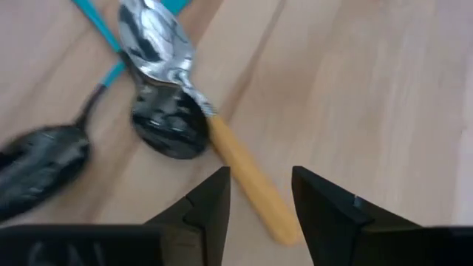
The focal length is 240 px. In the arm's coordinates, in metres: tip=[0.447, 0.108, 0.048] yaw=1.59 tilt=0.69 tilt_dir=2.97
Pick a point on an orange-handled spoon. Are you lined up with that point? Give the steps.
Orange-handled spoon: at (221, 151)
Where the gripper would land if it went straight down: (242, 185)
Error right in the picture ≈ -0.014 m
Error up in the picture ≈ 0.021 m
Picture right, in the arm's axes = (cos(yaw), sin(yaw)) = (cos(1.59), sin(1.59)) = (-0.019, 1.000)
Picture up, in the arm's axes = (-sin(yaw), cos(yaw)) = (-1.000, -0.019)
Move = error right × picture right + error up × picture up = -0.014 × (-0.019, 1.000) + 0.021 × (-1.000, -0.019) = (-0.021, -0.014) m
Target = tip + move = (0.447, 0.108) + (-0.021, -0.014) = (0.426, 0.094) m
Length of the move = √((-0.021)² + (-0.014)²) = 0.025 m
Lined up (within 0.02 m)? 0.025 ≥ 0.02, so no
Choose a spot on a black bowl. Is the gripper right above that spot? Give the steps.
Black bowl: at (170, 127)
Where the gripper would land if it went straight down: (242, 185)
Error right in the picture ≈ -0.045 m
Error up in the picture ≈ 0.030 m
Picture right, in the arm's axes = (cos(yaw), sin(yaw)) = (cos(1.59), sin(1.59)) = (-0.019, 1.000)
Picture up, in the arm's axes = (-sin(yaw), cos(yaw)) = (-1.000, -0.019)
Move = error right × picture right + error up × picture up = -0.045 × (-0.019, 1.000) + 0.030 × (-1.000, -0.019) = (-0.029, -0.046) m
Target = tip + move = (0.447, 0.108) + (-0.029, -0.046) = (0.418, 0.062) m
Length of the move = √((-0.029)² + (-0.046)²) = 0.054 m
Lined up (within 0.02 m)? 0.054 ≥ 0.02, so no
